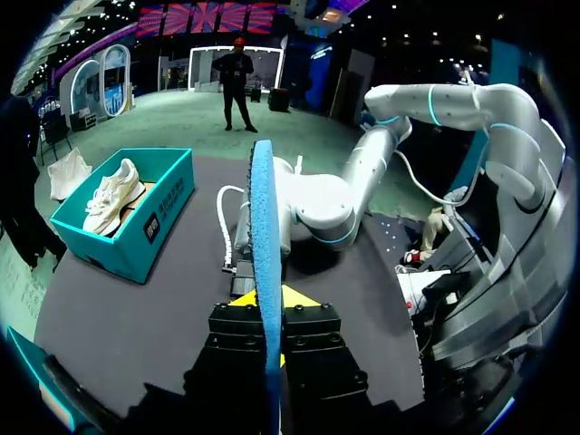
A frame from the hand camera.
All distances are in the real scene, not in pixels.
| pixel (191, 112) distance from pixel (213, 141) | 6.6ft |
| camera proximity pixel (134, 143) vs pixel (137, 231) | pixel (137, 231) |
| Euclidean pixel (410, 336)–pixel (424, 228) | 5.1ft |
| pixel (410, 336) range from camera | 1.0ft |
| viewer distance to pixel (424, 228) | 4.8ft |
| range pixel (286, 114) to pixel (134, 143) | 12.5ft |
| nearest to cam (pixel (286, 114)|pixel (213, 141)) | pixel (213, 141) |
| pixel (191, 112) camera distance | 12.3ft |
